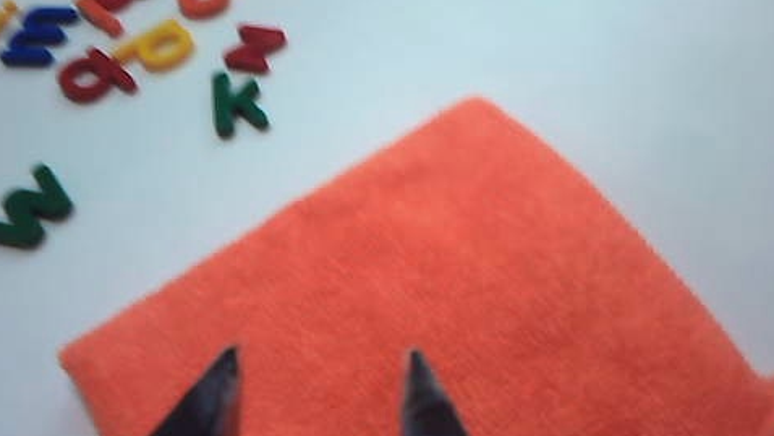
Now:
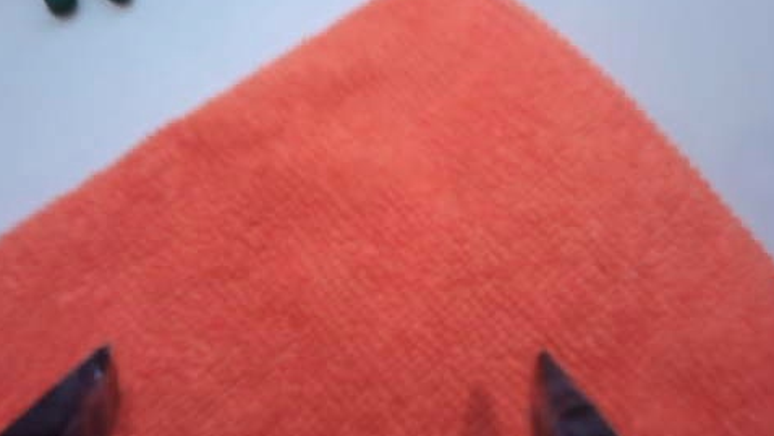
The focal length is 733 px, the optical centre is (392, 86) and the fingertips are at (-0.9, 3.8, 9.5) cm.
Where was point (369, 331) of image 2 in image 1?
[414, 323]
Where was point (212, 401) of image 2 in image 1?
[317, 366]
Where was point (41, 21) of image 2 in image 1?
[211, 142]
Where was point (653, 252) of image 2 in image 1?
[597, 276]
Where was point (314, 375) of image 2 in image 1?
[380, 349]
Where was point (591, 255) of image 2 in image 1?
[556, 276]
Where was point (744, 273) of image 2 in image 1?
[660, 292]
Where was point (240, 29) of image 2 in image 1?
[338, 146]
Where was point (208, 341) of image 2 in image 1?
[314, 331]
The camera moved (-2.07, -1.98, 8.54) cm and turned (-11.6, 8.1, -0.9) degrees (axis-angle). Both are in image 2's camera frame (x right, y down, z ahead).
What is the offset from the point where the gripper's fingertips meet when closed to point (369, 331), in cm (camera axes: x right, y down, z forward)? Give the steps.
In image 1: (414, 323)
Lens distortion: small
Without the rotation = (414, 323) rotated by (11.6, -8.1, 0.9) degrees = (309, 167)
Shift in y = 167 - 331 = -164 px
Pixels from centre = 167 - 86 = 81 px
Depth = (focal length * move down - pixels from centre * move ahead) / shift = (733 * (-1.98) - 81 * 8.54) / (-164) = (-1451.34 - 691.74) / (-164) = -2143.08 / (-164) = 13.1 cm
Right of the camera = (x - centre x) * depth / focal length = (369 - 392) * 13.1 / 733 = -0.4 cm
Down from the camera = (y - centre y) * depth / focal length = (331 - 86) * 13.1 / 733 = 4.4 cm
Offset = (right, down, depth) - fingertips = (-0.4, 4.4, 13.1) - (-0.9, 3.8, 9.5) = (0.5, 0.6, 3.6) cm
Would closing now pinch that exact spot? no
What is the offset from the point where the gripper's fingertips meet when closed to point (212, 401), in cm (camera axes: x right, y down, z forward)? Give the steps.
In image 1: (317, 366)
Lens distortion: small
Without the rotation = (317, 366) rotated by (11.6, -8.1, 0.9) degrees = (214, 209)
Shift in y = 209 - 401 = -192 px
Pixels from centre = 209 - 86 = 123 px
Depth = (focal length * move down - pixels from centre * move ahead) / shift = (733 * (-1.98) - 123 * 8.54) / (-192) = (-1451.34 - 1050.42) / (-192) = -2501.76 / (-192) = 13.0 cm
Right of the camera = (x - centre x) * depth / focal length = (212 - 392) * 13.0 / 733 = -3.2 cm
Down from the camera = (y - centre y) * depth / focal length = (401 - 86) * 13.0 / 733 = 5.6 cm
Offset = (right, down, depth) - fingertips = (-3.2, 5.6, 13.0) - (-0.9, 3.8, 9.5) = (-2.3, 1.8, 3.5) cm
Would closing now pinch that exact spot? no
